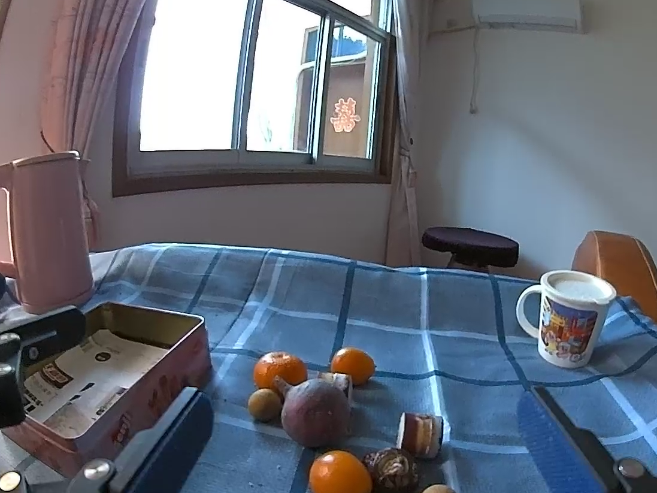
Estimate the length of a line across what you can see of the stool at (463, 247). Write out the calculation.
Physical span ≈ 59.7 cm
Opposite edges: (422, 242), (518, 255)
Apparent span = sqrt((518 - 422)^2 + (255 - 242)^2) = 97 px
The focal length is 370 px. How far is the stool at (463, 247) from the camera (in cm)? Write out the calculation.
Distance from the camera = focal length * physical span / apparent span = 370 * 59.7 / 97 = 227.7 cm
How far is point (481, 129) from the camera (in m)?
2.391
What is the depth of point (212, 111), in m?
1.403
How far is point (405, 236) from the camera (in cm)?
262.5
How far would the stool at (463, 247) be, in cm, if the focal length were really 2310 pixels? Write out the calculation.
Distance from the camera = focal length * physical span / apparent span = 2310 * 59.7 / 97 = 1421.7 cm
